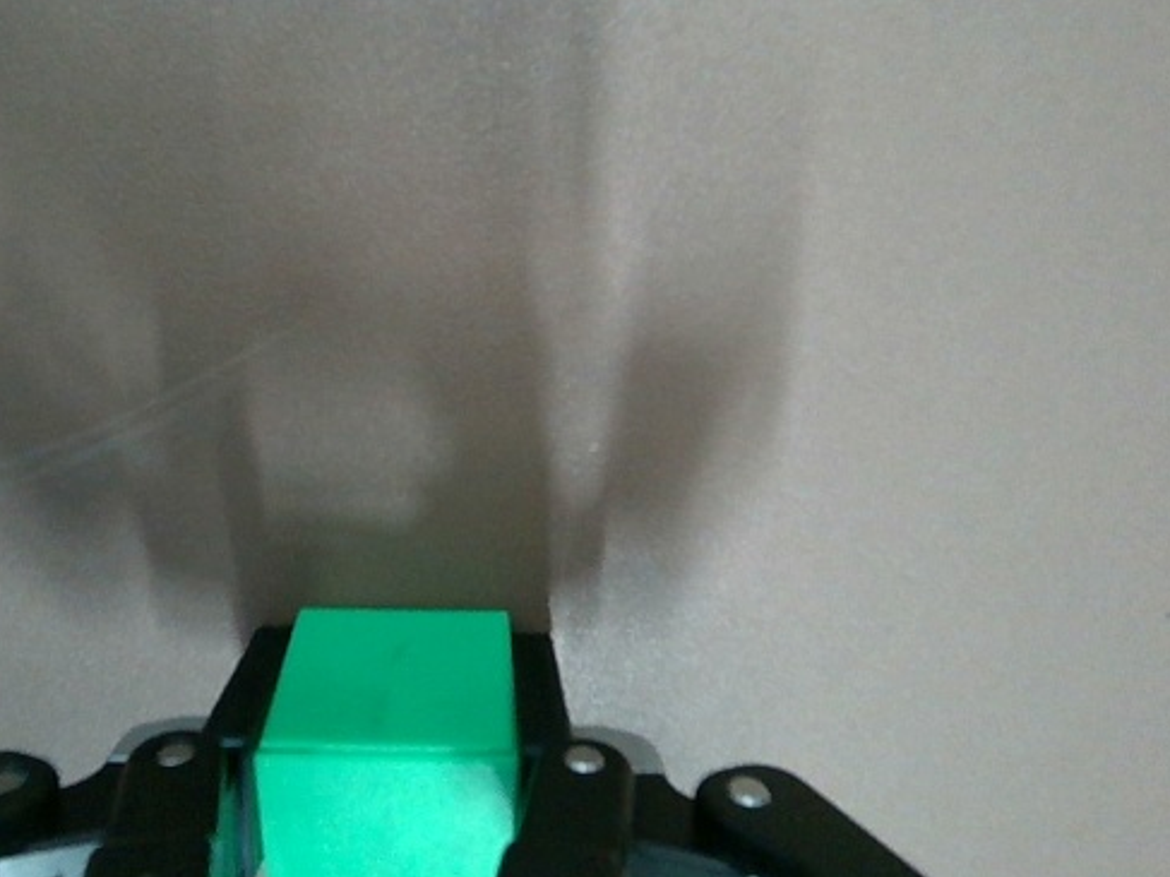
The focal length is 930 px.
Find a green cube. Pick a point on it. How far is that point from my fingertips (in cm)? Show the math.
Where the fingertips would meet: at (403, 725), depth ~ 16.4 cm
Green cube: at (387, 772), depth ~ 11.9 cm
Forward = object depth - fingertip depth = 11.9 - 16.4 = -4.5 cm
Right of the fingertips ~ 0.1 cm
Down from the fingertips ~ -1.1 cm
Straight-line distance = sqrt(forward**2 + right**2 + down**2) = sqrt((-4.5)**2 + 0.1**2 + (-1.1)**2) = 4.6 cm
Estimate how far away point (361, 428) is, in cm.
14.4
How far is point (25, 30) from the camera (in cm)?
12.8
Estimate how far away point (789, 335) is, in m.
0.139
